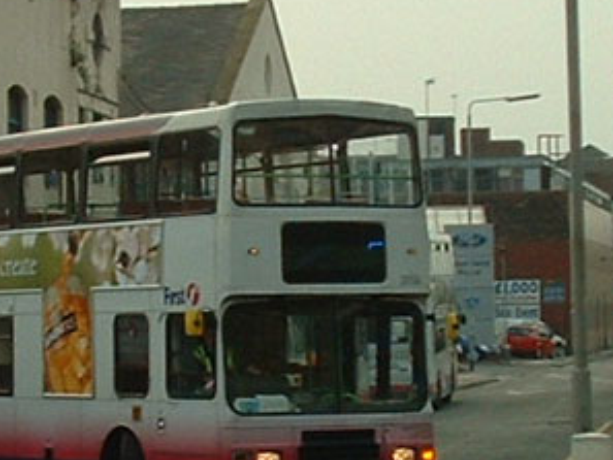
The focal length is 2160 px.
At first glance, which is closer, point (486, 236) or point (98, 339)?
point (98, 339)

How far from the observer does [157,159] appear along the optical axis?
22042 millimetres

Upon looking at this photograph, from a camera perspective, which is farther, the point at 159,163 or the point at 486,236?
the point at 486,236

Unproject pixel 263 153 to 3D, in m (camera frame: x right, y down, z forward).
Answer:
(-0.42, -0.75, 21.22)

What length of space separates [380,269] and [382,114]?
1.63m

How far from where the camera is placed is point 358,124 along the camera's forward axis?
70.9 feet

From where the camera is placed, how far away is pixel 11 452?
79.3 ft

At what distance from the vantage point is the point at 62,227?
2351cm

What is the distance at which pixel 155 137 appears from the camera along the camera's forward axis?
72.3 ft

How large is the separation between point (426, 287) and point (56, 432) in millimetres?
4559

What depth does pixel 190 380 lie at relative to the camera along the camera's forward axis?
21278 millimetres

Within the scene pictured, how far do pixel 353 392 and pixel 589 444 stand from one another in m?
4.68

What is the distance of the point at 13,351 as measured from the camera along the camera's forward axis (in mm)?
24392

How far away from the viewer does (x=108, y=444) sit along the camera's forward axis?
22531 millimetres

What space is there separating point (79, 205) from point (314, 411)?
13.2 feet

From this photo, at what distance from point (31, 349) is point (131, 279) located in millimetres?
2302

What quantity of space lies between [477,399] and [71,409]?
32976 millimetres

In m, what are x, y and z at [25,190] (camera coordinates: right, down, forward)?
(-3.11, -0.43, 24.23)

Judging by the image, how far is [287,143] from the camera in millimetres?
21290

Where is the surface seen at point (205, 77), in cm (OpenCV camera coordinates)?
(-250, -378, 5387)
